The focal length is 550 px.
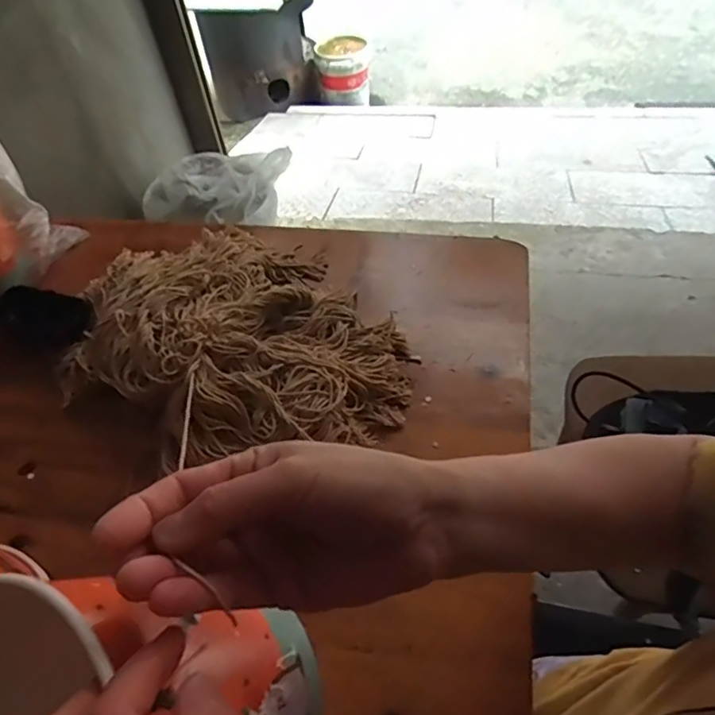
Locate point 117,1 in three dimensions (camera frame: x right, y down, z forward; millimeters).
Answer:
(-504, -750, 1148)

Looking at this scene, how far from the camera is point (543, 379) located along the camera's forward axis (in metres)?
1.370

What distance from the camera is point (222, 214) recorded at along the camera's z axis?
3.813ft

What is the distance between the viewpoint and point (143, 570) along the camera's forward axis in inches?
7.62

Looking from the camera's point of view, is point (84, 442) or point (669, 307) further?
point (669, 307)

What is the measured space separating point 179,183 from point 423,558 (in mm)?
1089

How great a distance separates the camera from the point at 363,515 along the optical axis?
22.2cm

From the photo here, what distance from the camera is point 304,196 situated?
77.57 inches

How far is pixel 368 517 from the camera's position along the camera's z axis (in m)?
0.222

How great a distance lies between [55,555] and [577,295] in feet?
4.584

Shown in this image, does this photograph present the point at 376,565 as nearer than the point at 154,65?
Yes

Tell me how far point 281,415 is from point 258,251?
0.245m

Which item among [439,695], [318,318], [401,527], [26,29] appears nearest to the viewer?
[401,527]

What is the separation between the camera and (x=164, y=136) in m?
1.366

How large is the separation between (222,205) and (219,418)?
0.844 metres

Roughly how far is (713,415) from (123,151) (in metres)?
1.253

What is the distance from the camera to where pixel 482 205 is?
186.7 cm

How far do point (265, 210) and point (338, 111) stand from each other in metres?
1.487

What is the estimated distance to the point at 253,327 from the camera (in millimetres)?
495

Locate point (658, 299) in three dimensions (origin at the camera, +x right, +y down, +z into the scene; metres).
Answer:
(0.798, -0.155, 1.448)

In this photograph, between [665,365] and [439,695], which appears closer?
[439,695]

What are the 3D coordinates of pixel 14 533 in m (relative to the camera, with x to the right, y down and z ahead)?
(-0.270, 0.139, 0.429)

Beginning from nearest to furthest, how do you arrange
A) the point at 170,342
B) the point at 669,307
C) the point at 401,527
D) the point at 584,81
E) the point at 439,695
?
the point at 401,527 → the point at 439,695 → the point at 170,342 → the point at 669,307 → the point at 584,81
